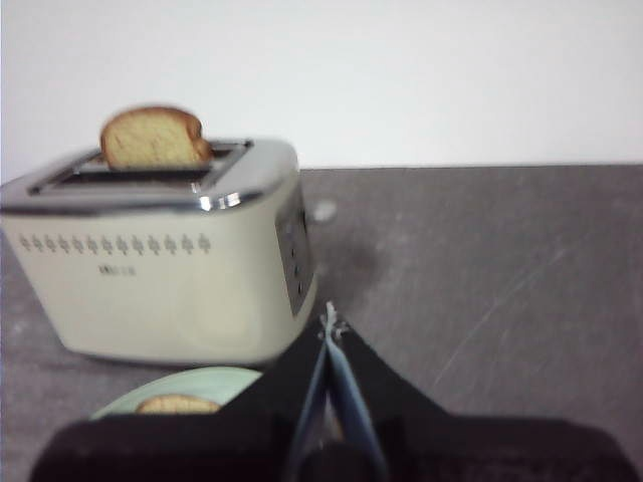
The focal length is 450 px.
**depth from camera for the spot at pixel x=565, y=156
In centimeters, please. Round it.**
Around 74 cm

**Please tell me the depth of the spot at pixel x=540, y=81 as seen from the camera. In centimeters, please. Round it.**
Around 69 cm

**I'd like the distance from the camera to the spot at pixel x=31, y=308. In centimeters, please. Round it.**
Around 55 cm

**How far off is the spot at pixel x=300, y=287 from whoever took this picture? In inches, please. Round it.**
Around 16 in

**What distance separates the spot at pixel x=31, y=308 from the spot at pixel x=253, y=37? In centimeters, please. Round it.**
Around 51 cm

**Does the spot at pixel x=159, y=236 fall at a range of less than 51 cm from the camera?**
Yes

